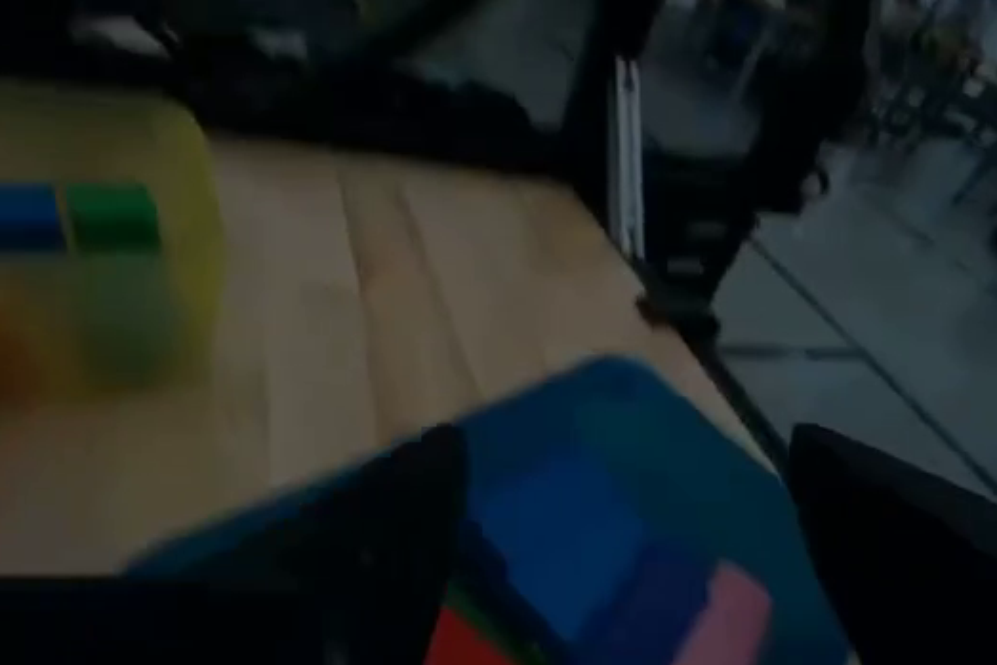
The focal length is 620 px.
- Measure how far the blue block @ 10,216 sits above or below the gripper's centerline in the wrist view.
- 2.7cm up
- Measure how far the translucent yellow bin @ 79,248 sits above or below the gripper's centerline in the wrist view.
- 1.5cm up
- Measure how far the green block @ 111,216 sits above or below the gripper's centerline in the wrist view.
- 2.5cm up
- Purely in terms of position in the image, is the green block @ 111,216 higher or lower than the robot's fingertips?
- higher
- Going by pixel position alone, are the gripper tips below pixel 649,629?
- no
